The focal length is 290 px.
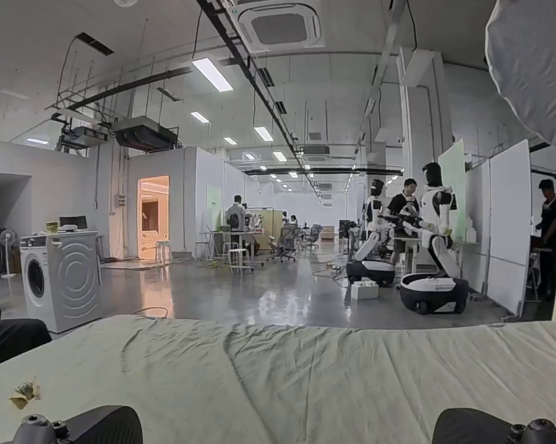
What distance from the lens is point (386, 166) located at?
729.9 centimetres

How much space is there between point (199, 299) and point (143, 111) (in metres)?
5.75

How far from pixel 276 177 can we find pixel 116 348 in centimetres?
730.0

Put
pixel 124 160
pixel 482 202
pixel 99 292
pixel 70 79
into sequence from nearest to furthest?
pixel 99 292 < pixel 482 202 < pixel 70 79 < pixel 124 160

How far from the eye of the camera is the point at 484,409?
39.1cm

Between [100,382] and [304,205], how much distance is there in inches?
284.85

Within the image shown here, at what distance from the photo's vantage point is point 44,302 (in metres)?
1.84

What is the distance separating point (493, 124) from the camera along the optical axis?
18.189 feet

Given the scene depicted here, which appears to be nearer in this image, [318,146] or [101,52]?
[101,52]

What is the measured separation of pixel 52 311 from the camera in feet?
5.95

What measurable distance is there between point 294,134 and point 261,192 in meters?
2.03

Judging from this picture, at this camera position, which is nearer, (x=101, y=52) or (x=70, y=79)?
(x=101, y=52)

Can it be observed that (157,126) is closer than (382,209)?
No

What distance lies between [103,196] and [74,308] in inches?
221.33

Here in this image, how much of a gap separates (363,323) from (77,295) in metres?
2.62

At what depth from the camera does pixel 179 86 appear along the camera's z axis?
6.59 metres

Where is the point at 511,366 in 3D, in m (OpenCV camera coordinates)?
(0.645, 0.365, 0.538)

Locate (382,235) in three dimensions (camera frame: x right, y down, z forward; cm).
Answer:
(148.1, 16.3, 390.1)

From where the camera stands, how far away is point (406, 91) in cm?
575.4

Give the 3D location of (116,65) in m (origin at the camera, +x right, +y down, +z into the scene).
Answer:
(-3.492, -3.586, 5.177)

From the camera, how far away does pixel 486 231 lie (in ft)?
9.89

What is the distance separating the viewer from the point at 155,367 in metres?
0.63

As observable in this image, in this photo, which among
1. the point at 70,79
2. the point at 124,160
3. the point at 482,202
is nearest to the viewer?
the point at 482,202
